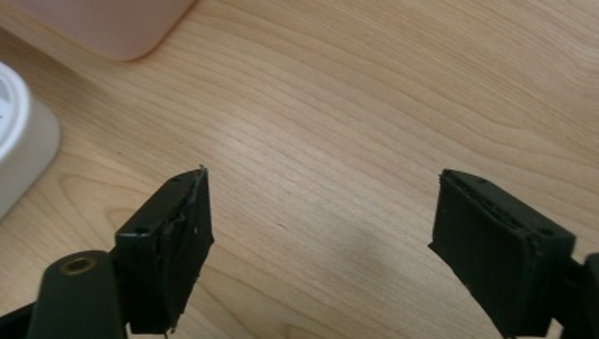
Find the depth of the surface at 227,45.
A) 16.8 cm
B) 33.1 cm
C) 8.5 cm
=> A
Find the depth of the surface at 33,232.
A) 8.7 cm
B) 5.4 cm
C) 14.0 cm
D) 3.4 cm
=> C
Find the depth of the surface at 209,101.
A) 8.4 cm
B) 15.9 cm
=> B
